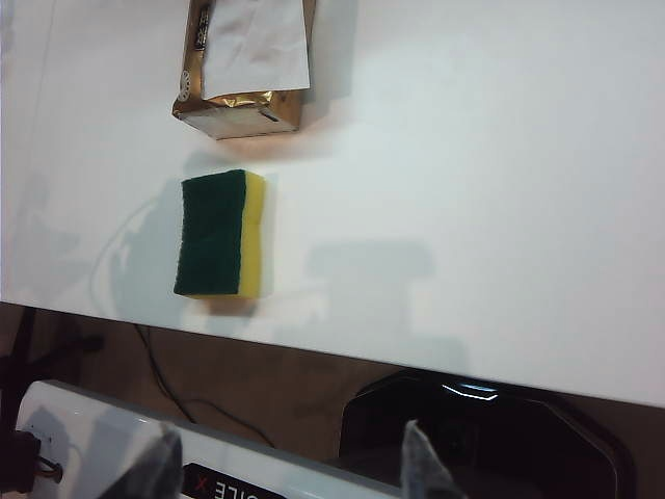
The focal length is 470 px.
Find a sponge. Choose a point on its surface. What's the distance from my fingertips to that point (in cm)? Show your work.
Where the fingertips would meet: pixel (294, 432), depth ≈ 9.6 cm
Sponge: pixel (219, 235), depth ≈ 38.5 cm
Forward = object depth − fingertip depth = 38.5 − 9.6 = 28.9 cm
Right of the fingertips ≈ -8.8 cm
Down from the fingertips ≈ -4.7 cm
Straight-line distance = √(forward² + right² + down²) = √(28.9² + (-8.8)² + (-4.7)²) = 30.6 cm
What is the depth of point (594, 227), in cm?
27.0
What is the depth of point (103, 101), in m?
0.558
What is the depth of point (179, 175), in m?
0.468
